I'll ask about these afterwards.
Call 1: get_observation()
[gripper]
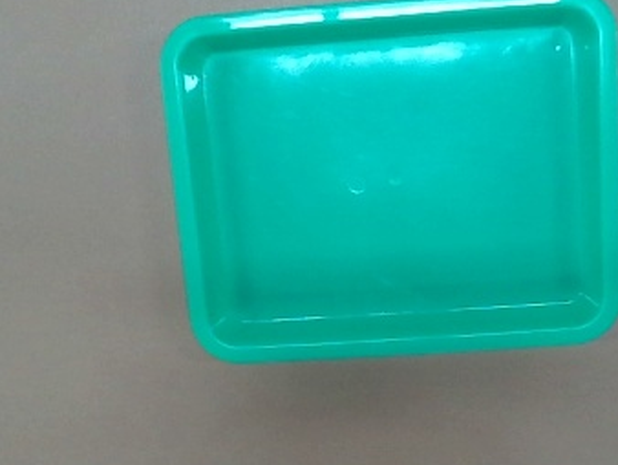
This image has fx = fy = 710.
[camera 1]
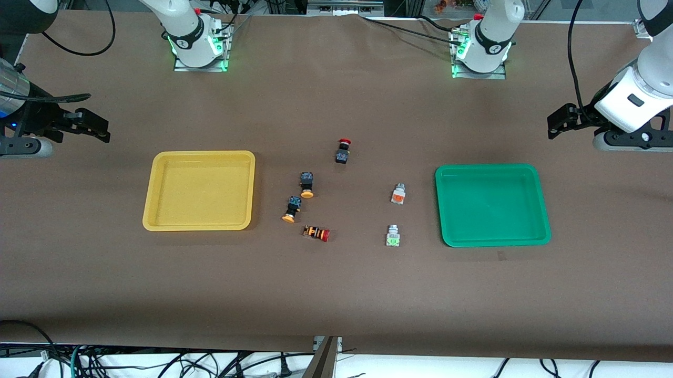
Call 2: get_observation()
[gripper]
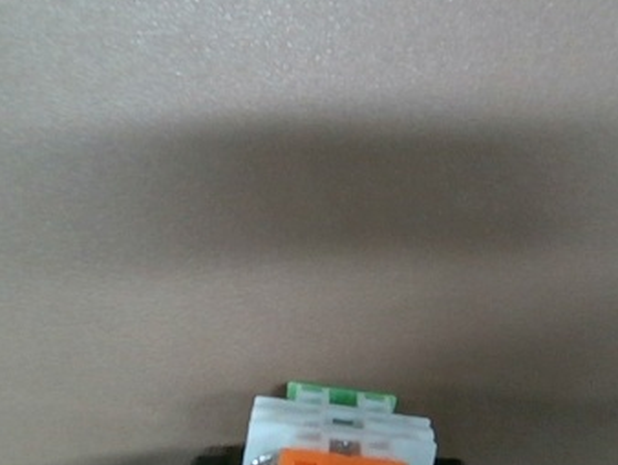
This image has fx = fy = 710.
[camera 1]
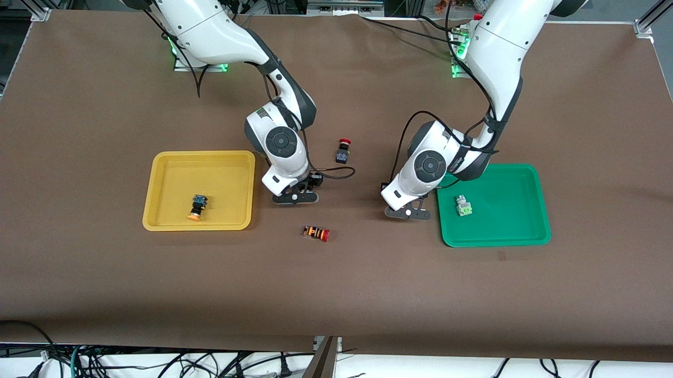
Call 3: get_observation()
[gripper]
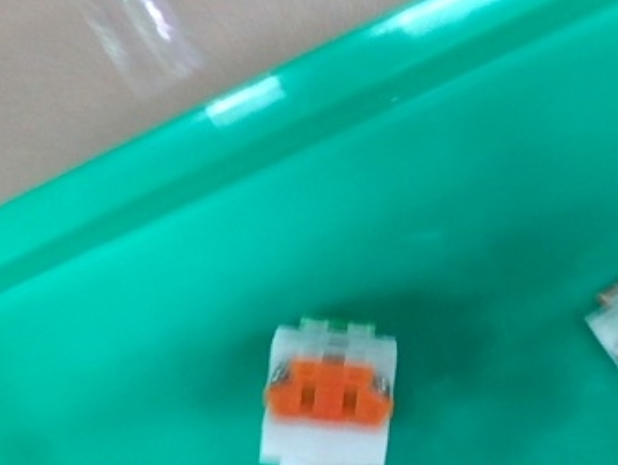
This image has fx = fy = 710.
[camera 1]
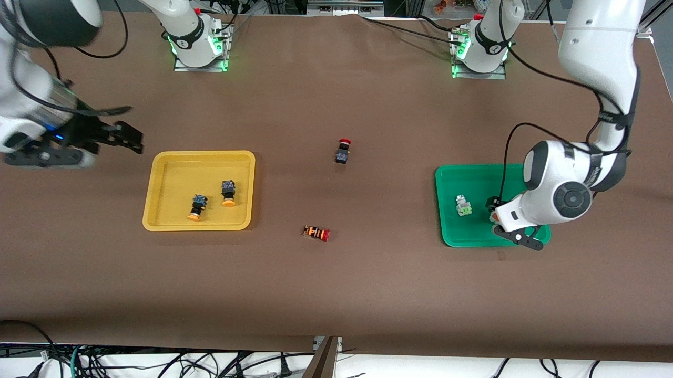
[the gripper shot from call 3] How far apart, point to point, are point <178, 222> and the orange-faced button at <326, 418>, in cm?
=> About 7.5 centimetres.
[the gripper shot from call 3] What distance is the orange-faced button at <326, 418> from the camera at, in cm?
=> About 19.9 centimetres.
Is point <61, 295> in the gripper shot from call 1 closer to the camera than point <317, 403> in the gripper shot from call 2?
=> No.
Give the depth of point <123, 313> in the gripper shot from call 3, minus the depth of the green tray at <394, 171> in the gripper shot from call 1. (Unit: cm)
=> -32.9 centimetres.
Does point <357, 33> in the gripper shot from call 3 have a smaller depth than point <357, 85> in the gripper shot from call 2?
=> No.
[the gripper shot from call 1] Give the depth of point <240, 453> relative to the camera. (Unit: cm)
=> About 63.1 centimetres.
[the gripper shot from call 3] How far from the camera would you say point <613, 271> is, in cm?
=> About 21.4 centimetres.
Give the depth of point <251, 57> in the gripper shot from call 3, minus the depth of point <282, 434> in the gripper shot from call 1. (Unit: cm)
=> -41.5 centimetres.
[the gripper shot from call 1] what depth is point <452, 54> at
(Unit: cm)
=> About 54.0 centimetres.
